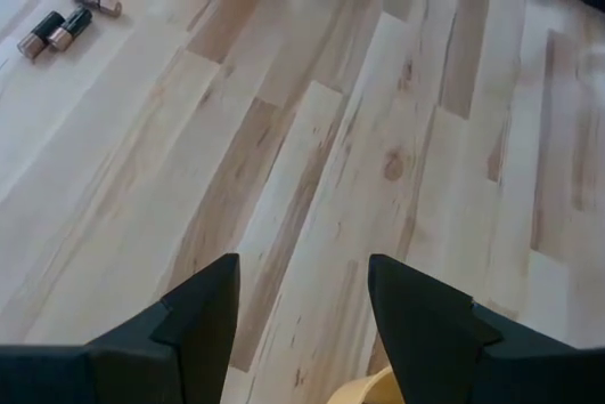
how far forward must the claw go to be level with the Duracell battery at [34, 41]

I'd say 256 millimetres.

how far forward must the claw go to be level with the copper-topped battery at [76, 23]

I'd say 278 millimetres.

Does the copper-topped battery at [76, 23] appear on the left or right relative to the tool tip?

That's left.

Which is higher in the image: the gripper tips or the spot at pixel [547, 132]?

In the image, the spot at pixel [547, 132] appears higher than the gripper tips.

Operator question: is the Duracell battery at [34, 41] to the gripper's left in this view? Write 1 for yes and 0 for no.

1

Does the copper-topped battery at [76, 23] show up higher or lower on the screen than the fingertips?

In the shot, the copper-topped battery at [76, 23] appears higher than the fingertips.

